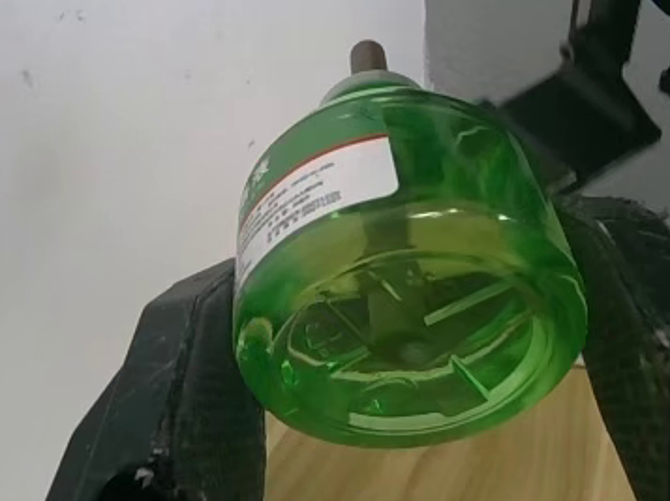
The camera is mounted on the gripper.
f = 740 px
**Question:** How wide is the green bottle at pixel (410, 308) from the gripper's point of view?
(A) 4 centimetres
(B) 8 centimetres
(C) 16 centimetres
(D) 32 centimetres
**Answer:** (A) 4 centimetres

